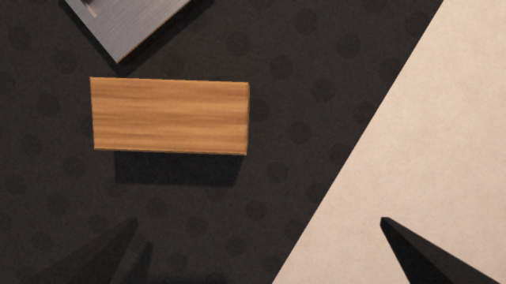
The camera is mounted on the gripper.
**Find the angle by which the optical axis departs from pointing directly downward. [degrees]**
9°

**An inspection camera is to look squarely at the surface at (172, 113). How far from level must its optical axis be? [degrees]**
90°

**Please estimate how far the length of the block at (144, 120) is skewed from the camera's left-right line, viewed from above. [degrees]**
2°

